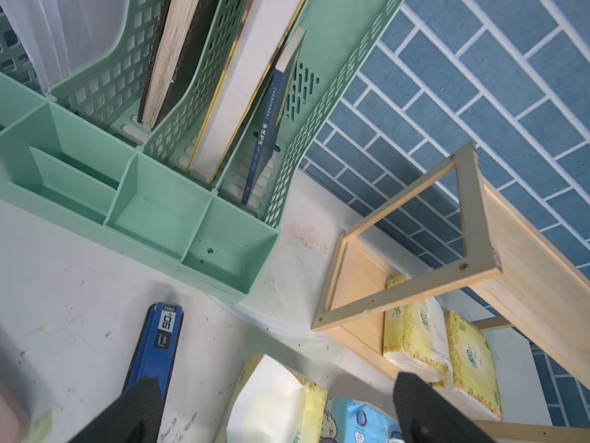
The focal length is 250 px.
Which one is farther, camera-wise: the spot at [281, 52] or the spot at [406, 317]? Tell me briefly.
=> the spot at [406, 317]
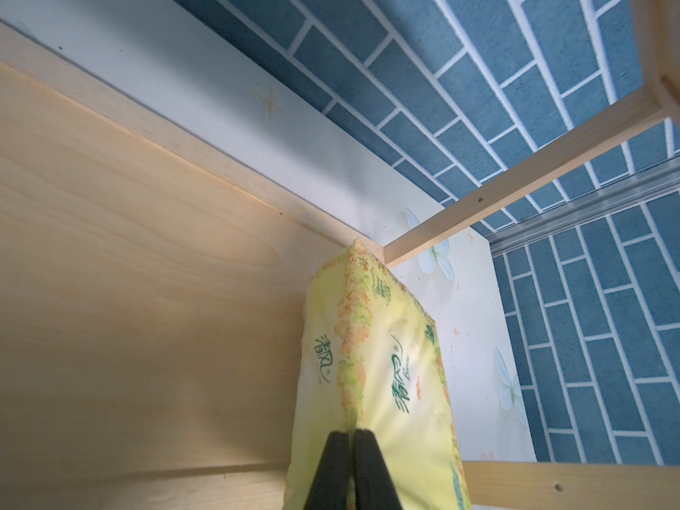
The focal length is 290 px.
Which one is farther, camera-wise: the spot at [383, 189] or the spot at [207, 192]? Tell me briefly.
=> the spot at [383, 189]
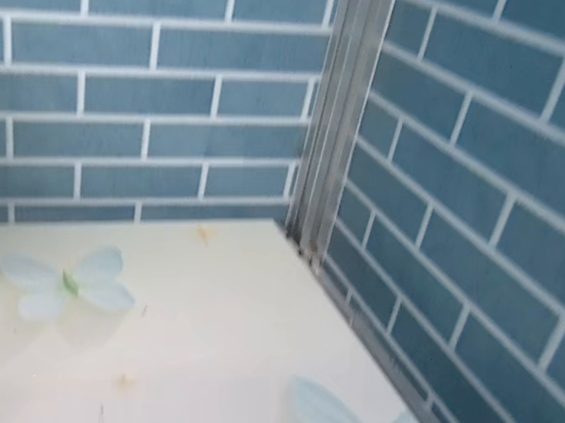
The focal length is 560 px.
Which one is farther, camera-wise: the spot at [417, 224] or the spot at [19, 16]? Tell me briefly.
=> the spot at [417, 224]
